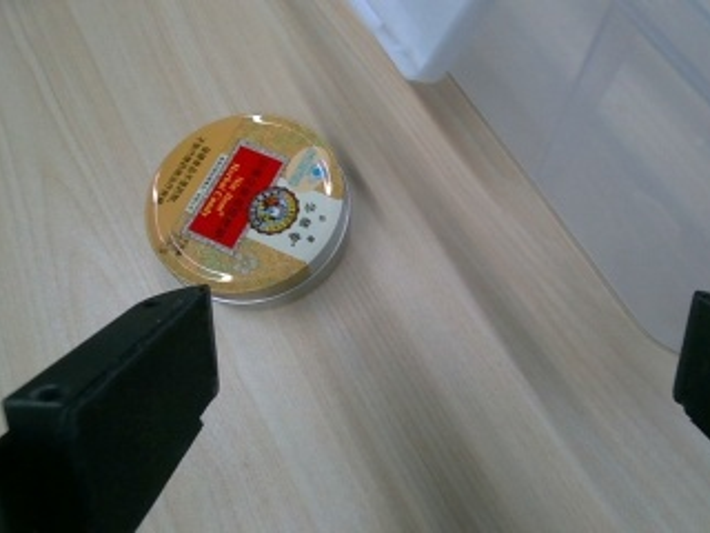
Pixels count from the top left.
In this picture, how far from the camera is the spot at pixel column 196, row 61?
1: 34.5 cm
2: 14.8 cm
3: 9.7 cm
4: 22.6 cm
4: 22.6 cm
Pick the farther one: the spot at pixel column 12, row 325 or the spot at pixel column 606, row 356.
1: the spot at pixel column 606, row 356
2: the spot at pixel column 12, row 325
2: the spot at pixel column 12, row 325
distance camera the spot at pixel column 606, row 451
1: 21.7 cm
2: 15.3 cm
2: 15.3 cm
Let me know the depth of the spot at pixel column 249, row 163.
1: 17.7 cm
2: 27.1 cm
1: 17.7 cm
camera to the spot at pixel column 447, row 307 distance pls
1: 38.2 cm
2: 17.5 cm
2: 17.5 cm
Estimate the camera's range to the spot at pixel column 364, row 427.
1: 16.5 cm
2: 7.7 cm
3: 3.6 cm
1: 16.5 cm
